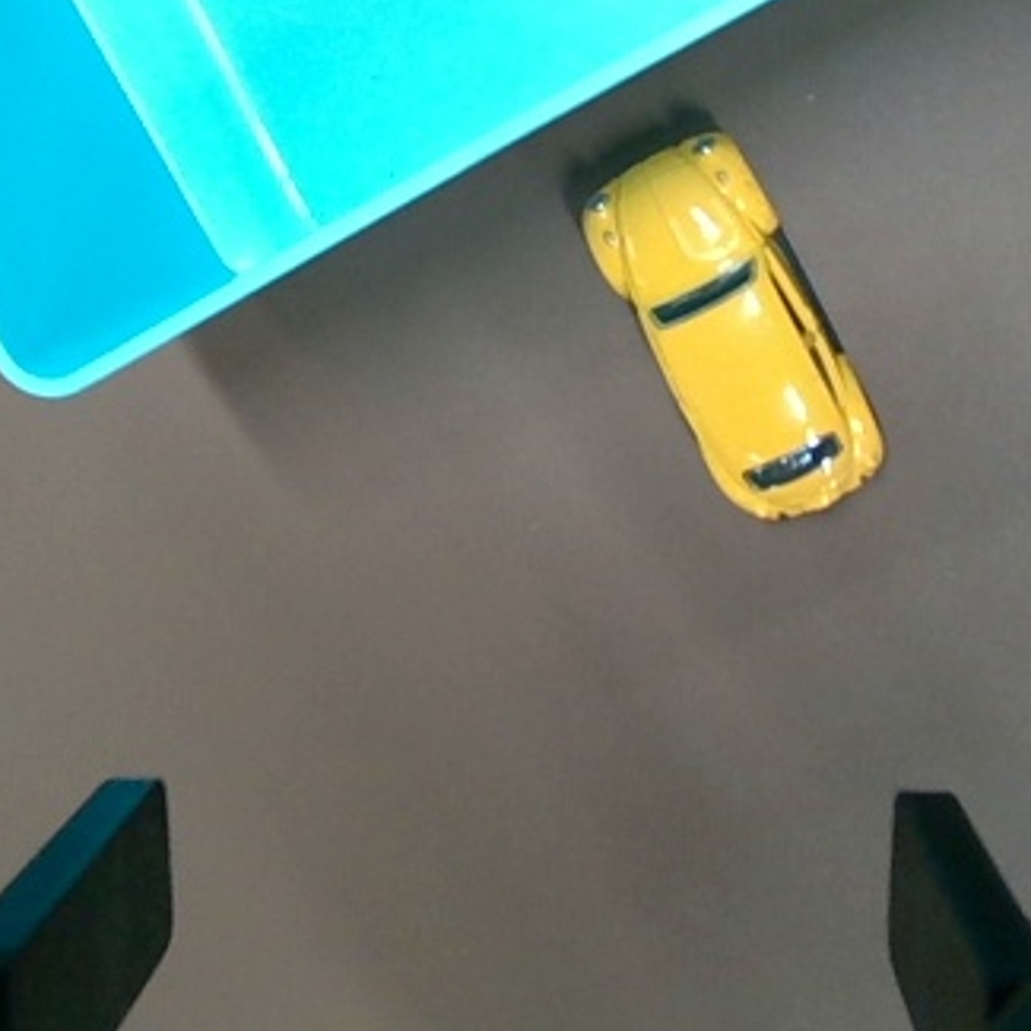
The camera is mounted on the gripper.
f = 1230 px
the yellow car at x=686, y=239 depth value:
31.8 cm
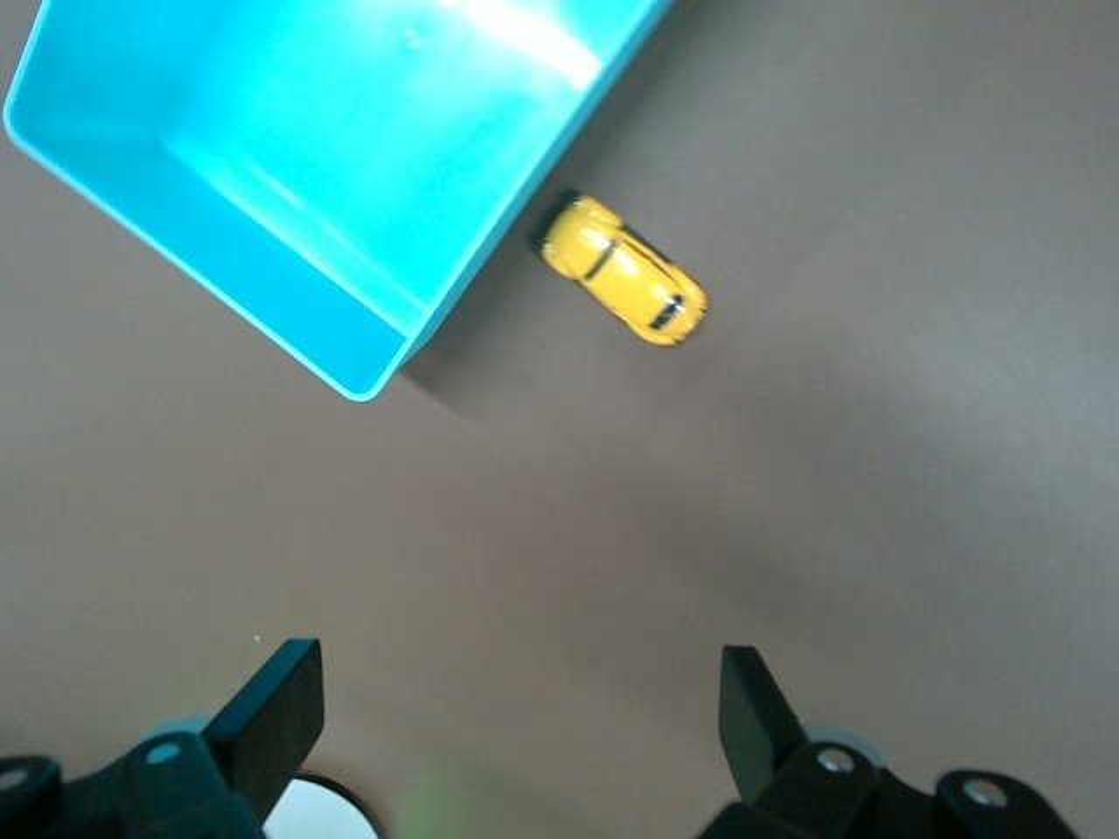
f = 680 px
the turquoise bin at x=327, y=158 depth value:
43.7 cm
